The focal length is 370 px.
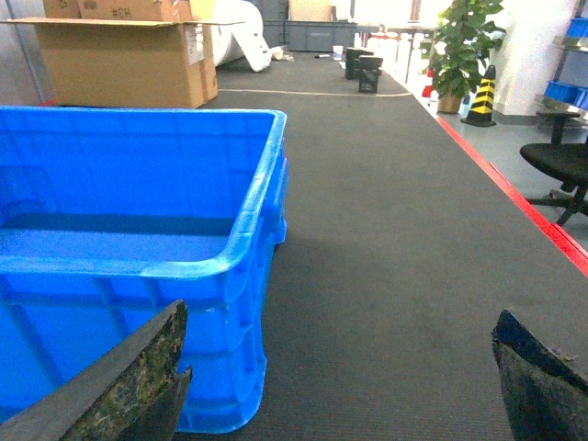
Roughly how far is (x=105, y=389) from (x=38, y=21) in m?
1.357

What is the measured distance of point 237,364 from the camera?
255mm

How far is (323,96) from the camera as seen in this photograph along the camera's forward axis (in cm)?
140.6

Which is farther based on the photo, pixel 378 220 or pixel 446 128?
pixel 446 128

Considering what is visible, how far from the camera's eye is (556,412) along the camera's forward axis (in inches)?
2.99

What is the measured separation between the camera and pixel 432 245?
1.732 feet

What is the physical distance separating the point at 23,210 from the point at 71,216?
0.254 ft

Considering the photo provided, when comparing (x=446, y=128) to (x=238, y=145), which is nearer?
(x=238, y=145)

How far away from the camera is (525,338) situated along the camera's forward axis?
8.7 cm

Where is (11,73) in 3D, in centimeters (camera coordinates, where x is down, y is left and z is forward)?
(-48.8, 91.3, 115.0)

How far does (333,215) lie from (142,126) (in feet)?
1.014

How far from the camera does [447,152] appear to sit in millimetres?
882

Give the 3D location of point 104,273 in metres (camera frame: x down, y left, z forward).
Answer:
(0.024, 0.103, 0.190)

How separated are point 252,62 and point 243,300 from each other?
6.055 feet

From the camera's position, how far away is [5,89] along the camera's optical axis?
44.67 inches

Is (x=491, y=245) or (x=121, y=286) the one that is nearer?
(x=121, y=286)

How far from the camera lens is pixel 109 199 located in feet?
1.754
